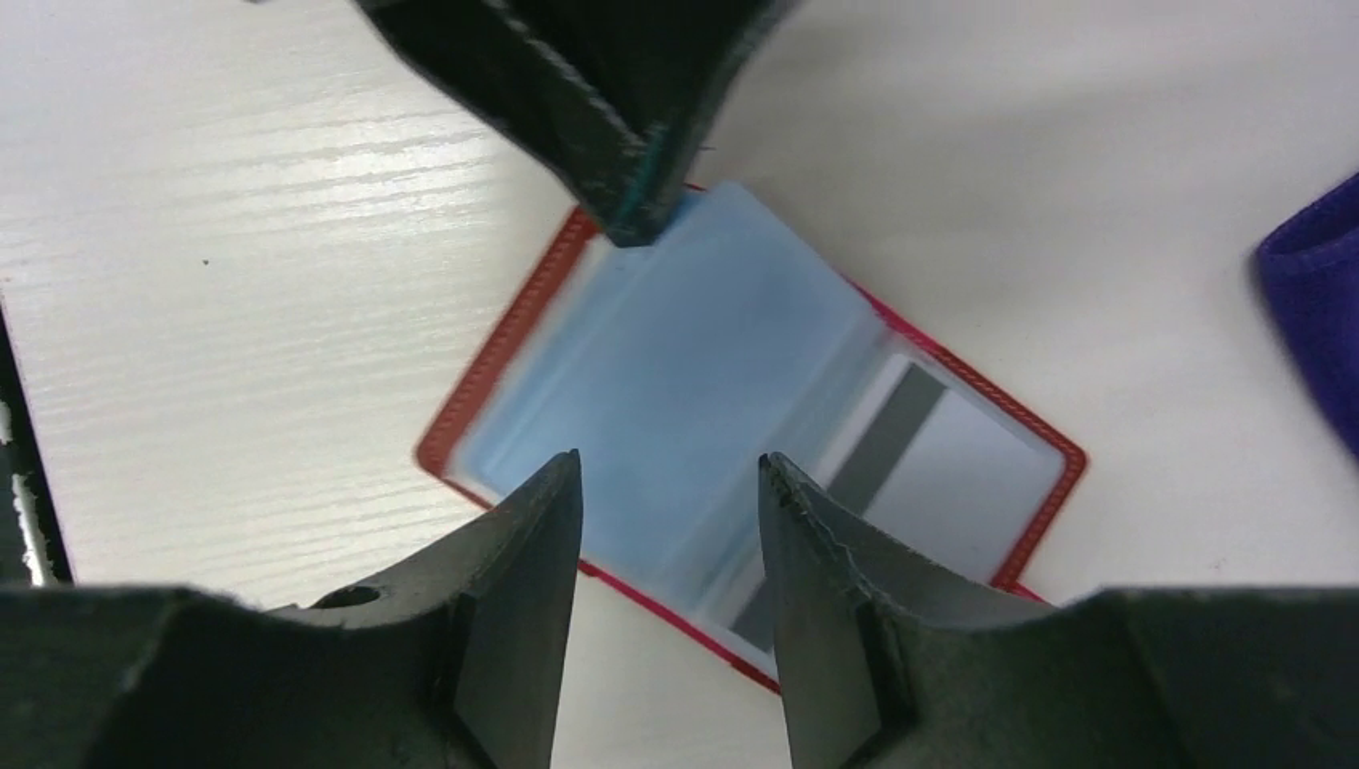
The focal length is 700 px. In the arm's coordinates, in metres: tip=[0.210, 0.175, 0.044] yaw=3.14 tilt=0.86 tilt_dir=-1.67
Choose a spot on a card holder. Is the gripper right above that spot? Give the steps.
Card holder: pixel (691, 353)
Spot straight below the gripper: (658, 449)
Offset right in the picture ≈ 0.009 m
Offset up in the picture ≈ 0.024 m
Picture right, in the arm's axes = (cos(yaw), sin(yaw)) = (cos(3.14), sin(3.14)) = (-1.000, 0.002)
Picture up, in the arm's axes = (-sin(yaw), cos(yaw)) = (-0.002, -1.000)
Move = offset right × picture right + offset up × picture up = 0.009 × (-1.000, 0.002) + 0.024 × (-0.002, -1.000) = (-0.009, -0.024) m
Goal = tip + move = (0.210, 0.175) + (-0.009, -0.024) = (0.201, 0.151) m
Distance to move = √((-0.009)² + (-0.024)²) = 0.026 m
Lined up (within 0.02 m)? 0.026 ≥ 0.02, so no
